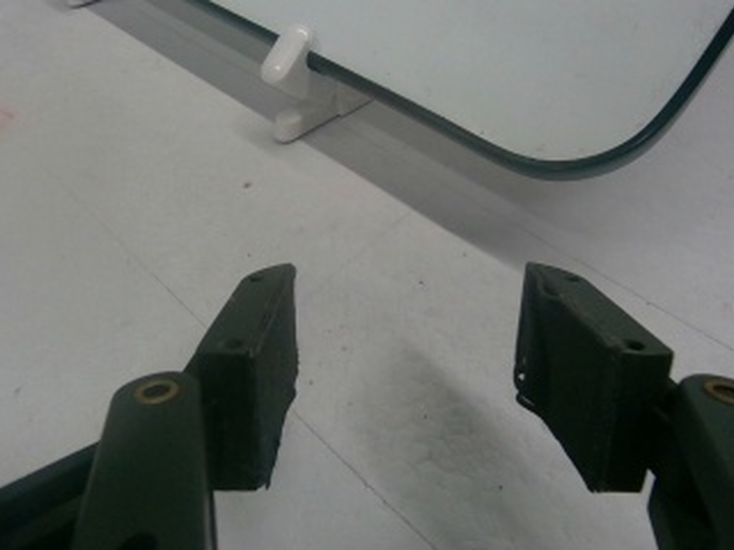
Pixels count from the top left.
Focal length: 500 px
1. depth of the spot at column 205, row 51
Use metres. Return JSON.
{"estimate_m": 0.232}
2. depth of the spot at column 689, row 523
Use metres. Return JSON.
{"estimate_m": 0.062}
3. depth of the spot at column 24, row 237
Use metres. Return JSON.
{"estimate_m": 0.161}
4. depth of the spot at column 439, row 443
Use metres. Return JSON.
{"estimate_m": 0.120}
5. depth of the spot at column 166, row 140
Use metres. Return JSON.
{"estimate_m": 0.191}
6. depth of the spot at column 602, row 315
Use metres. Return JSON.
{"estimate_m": 0.078}
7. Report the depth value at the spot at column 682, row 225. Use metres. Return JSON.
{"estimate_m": 0.165}
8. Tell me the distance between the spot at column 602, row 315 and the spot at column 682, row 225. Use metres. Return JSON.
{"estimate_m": 0.113}
